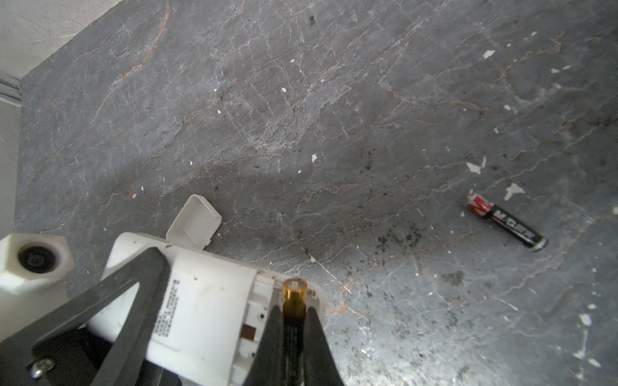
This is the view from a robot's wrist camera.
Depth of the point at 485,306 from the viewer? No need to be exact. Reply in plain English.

The picture puts the point at 485,306 at a depth of 134 mm.

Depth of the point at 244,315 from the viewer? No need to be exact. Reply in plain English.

The picture puts the point at 244,315 at a depth of 91 mm.

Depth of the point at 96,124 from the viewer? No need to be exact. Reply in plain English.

The picture puts the point at 96,124 at a depth of 292 mm.

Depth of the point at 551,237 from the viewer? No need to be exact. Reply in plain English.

The picture puts the point at 551,237 at a depth of 128 mm.

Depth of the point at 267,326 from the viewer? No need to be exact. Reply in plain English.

The picture puts the point at 267,326 at a depth of 71 mm.

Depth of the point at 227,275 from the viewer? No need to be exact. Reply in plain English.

The picture puts the point at 227,275 at a depth of 97 mm.

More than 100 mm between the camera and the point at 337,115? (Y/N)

Y

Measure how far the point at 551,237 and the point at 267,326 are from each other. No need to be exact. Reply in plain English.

Measured in 3D, the distance from the point at 551,237 to the point at 267,326 is 172 mm.

